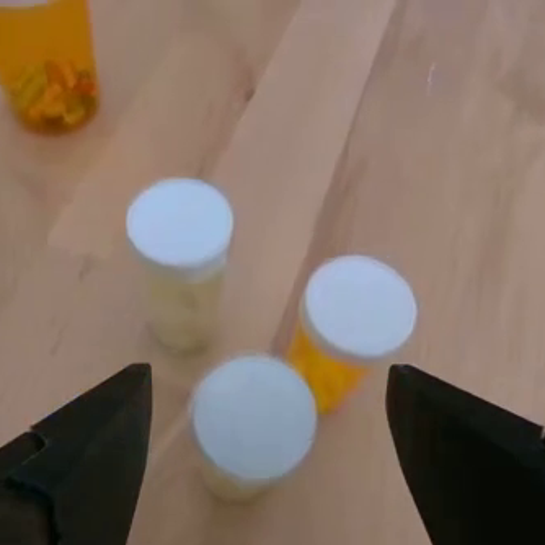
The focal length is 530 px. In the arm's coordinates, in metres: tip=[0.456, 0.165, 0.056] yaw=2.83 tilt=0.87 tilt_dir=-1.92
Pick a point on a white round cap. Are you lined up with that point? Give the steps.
White round cap: pixel (181, 214)
Spot straight below the gripper: (277, 388)
Error right in the image ≈ -0.022 m
Error up in the image ≈ 0.043 m
Image right, in the arm's axes = (cos(yaw), sin(yaw)) = (cos(2.83), sin(2.83)) = (-0.952, 0.307)
Image up, in the arm's axes = (-sin(yaw), cos(yaw)) = (-0.307, -0.952)
Move = error right × image right + error up × image up = -0.022 × (-0.952, 0.307) + 0.043 × (-0.307, -0.952) = (0.008, -0.048) m
Target = tip + move = (0.456, 0.165) + (0.008, -0.048) = (0.464, 0.117) m
Distance to move = √(0.008² + (-0.048)²) = 0.049 m
Lined up (within 0.02 m)? 0.049 ≥ 0.02, so no
